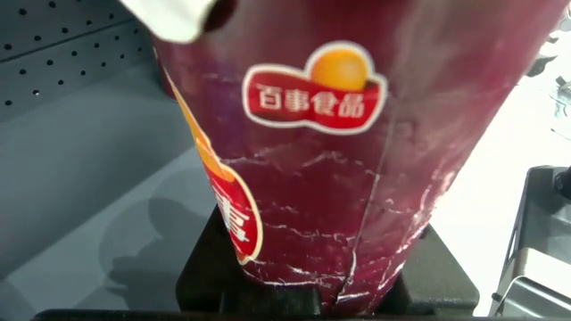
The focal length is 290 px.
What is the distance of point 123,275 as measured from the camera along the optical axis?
21.2 centimetres

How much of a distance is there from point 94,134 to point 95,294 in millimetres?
153

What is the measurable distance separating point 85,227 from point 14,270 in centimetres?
4.6

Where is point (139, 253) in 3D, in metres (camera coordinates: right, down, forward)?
(-0.111, 0.069, 0.224)

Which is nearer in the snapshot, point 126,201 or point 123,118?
point 126,201

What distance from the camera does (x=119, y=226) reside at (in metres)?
0.233

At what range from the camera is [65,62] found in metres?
0.278

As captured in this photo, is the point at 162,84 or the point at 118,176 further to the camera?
the point at 162,84

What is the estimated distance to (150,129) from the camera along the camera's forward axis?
0.300m

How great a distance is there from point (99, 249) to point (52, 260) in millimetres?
29

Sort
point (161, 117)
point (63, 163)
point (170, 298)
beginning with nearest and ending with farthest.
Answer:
point (170, 298) < point (63, 163) < point (161, 117)

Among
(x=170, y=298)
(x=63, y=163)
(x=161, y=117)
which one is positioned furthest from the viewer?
(x=161, y=117)

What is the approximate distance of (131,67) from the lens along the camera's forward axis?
343 mm

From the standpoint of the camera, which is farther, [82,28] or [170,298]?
[82,28]

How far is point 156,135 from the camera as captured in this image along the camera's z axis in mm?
298

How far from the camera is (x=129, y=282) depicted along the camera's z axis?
210 millimetres

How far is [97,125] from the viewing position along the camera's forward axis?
28.8cm

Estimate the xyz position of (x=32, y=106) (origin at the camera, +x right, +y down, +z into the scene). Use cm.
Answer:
(-23.9, -5.4, 27.5)

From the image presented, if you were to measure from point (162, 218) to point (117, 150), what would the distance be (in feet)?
0.283

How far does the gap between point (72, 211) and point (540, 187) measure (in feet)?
1.806

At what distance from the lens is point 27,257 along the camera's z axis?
204 millimetres

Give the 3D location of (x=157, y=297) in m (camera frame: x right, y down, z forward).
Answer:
(-0.091, 0.096, 0.208)
